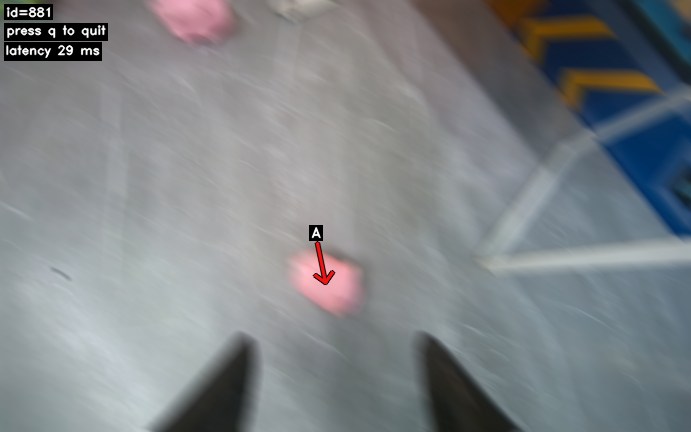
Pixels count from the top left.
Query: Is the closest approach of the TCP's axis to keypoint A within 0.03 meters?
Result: yes
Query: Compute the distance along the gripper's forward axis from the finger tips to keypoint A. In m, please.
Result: 0.054 meters
